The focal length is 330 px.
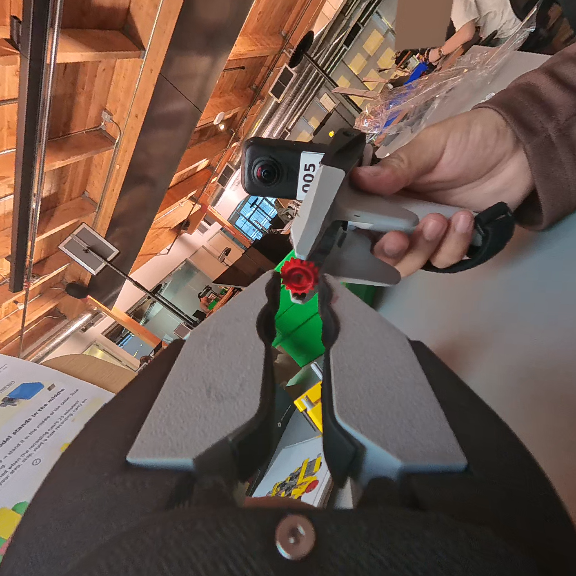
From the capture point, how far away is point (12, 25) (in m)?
2.64

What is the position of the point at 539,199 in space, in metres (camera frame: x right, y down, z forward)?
(0.174, -0.059, 0.223)

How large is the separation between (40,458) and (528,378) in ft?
1.36

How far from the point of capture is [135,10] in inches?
143.21

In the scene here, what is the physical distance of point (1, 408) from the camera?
35.6 cm

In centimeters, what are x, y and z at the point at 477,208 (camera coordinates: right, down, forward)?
(13.1, -5.3, 22.6)

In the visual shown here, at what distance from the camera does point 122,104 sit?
4.29 m

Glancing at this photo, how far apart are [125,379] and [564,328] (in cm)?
43.3

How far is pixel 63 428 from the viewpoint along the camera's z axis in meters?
0.35

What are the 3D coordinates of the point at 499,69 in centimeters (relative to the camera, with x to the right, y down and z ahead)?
(37.0, -37.5, 58.3)

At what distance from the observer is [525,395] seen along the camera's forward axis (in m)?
0.15

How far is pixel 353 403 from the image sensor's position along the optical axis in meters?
0.07

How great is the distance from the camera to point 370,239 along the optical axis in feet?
0.74

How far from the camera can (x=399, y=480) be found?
0.195 feet
